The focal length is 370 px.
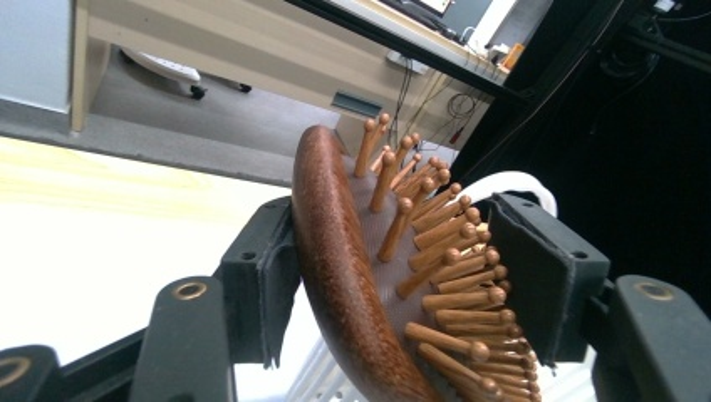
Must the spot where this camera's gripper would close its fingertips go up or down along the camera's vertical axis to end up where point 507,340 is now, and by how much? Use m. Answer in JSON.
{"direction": "down", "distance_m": 0.023}

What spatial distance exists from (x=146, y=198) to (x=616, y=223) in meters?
1.384

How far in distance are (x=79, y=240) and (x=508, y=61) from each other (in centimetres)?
167.8

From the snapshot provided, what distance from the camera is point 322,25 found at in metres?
1.199

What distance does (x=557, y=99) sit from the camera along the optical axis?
123.3 cm

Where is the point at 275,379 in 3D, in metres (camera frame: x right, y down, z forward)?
(-0.046, 0.101, 0.205)

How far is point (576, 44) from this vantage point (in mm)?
1170

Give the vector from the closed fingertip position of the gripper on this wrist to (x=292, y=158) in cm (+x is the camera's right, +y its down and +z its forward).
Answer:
(-29.9, -20.3, 154.1)

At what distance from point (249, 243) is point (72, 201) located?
0.797 ft

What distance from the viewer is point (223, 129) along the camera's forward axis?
157.6cm

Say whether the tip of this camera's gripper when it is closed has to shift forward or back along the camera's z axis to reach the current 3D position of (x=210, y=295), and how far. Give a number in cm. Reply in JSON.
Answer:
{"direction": "back", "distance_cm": 5.1}

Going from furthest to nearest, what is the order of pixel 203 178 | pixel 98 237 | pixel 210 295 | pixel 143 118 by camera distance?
pixel 143 118 > pixel 203 178 > pixel 98 237 > pixel 210 295

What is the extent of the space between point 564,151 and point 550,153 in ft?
0.182

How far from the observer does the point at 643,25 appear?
1115 mm

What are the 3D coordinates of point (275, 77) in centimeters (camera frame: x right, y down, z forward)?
(-28.5, -43.7, 128.5)

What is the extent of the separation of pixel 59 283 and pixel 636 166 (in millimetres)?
1455

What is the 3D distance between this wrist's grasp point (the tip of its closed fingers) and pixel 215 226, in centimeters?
20.5

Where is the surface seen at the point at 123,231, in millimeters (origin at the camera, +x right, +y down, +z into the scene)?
(-152, 20, 236)

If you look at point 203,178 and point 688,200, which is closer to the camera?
point 203,178

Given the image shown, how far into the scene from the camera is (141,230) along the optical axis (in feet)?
0.802

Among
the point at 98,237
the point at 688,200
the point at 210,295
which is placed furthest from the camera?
the point at 688,200

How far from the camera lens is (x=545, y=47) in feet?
3.910

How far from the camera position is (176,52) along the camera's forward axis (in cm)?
113.5

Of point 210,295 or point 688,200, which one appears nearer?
point 210,295

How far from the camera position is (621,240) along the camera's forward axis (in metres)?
1.186

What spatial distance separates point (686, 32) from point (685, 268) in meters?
0.699

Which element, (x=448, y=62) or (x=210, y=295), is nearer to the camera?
(x=210, y=295)
